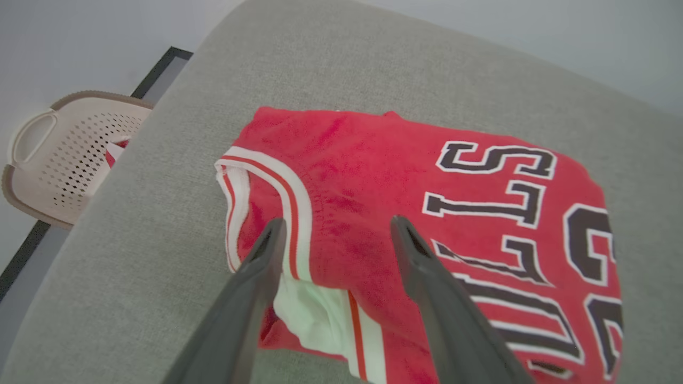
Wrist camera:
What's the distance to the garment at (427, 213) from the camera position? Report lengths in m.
about 0.158 m
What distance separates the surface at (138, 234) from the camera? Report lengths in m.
about 0.196 m
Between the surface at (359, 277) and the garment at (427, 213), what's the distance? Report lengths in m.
about 0.056 m
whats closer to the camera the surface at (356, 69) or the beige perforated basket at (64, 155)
the surface at (356, 69)
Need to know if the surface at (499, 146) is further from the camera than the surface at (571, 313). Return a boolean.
true
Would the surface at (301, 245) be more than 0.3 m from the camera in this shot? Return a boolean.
false
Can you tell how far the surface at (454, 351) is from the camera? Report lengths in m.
about 0.058 m
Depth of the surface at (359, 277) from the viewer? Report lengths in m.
about 0.137 m
